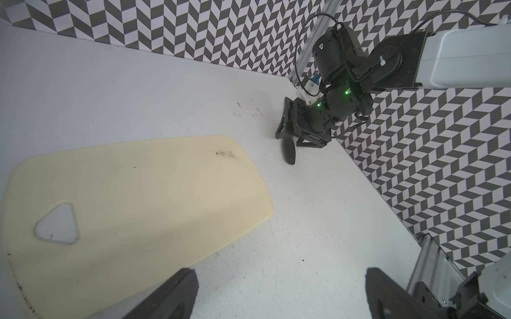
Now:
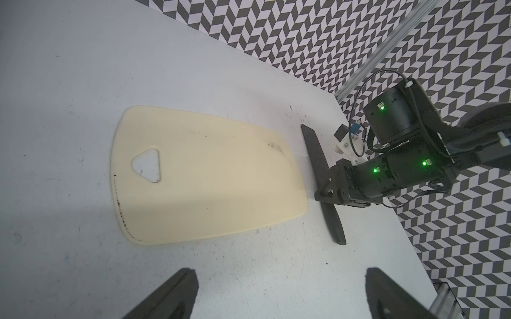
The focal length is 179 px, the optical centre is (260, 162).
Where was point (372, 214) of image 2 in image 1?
[345, 189]
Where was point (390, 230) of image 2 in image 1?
[366, 199]
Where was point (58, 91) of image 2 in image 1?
out of view
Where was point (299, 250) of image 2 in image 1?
[269, 256]
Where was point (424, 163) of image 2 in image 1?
moved
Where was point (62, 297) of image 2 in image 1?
out of view
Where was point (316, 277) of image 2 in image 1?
[293, 278]
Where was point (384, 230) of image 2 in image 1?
[359, 201]
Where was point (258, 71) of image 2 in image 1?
[195, 73]
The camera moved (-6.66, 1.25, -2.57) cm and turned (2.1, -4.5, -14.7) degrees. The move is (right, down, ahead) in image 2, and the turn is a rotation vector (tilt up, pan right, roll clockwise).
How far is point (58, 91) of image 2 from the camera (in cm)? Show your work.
In image 1: out of view, so can't triangulate
Depth by eye: about 22.0 cm
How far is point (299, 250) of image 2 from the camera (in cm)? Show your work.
In image 1: (269, 256)
Lens distortion: small, but non-square pixels can throw off triangulation
Depth by eye: about 30.6 cm
